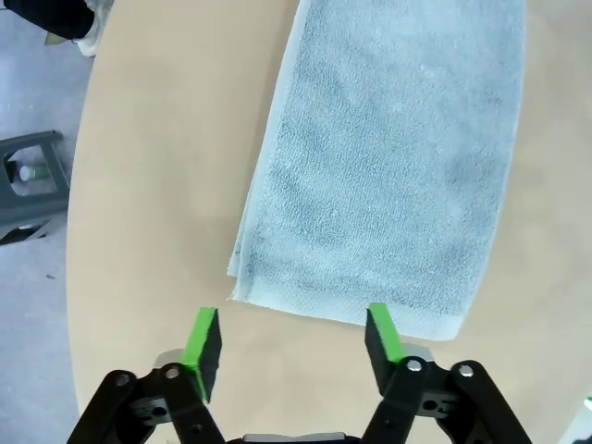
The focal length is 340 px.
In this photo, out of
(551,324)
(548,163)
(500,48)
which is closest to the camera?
(500,48)

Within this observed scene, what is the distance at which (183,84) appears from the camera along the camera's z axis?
19.1 centimetres

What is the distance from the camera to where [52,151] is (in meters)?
0.93

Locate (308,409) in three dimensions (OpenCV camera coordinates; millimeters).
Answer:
(11, 147, 244)

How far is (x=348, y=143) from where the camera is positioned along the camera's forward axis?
20.2 cm

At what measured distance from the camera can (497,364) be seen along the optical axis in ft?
0.81

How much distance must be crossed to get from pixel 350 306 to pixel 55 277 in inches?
52.59

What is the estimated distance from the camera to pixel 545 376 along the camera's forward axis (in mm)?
256

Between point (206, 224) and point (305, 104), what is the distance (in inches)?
3.82

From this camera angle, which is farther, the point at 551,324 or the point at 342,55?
the point at 551,324

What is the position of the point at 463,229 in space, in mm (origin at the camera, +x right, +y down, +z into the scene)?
(119, 2, 217)

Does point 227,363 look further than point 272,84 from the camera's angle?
Yes

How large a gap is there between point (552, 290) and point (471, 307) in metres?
0.09

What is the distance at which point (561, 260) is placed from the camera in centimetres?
22.8

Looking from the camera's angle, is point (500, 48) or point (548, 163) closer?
point (500, 48)

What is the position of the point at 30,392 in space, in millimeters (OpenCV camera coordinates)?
(-1408, 879, 1225)

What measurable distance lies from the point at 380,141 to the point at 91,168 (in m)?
0.20

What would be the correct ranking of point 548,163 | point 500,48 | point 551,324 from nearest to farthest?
point 500,48, point 548,163, point 551,324

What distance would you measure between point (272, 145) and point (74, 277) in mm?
179

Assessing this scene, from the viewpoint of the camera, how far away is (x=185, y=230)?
0.21m

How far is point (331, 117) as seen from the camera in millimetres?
198

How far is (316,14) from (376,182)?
116 millimetres

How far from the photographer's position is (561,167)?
21.0 cm
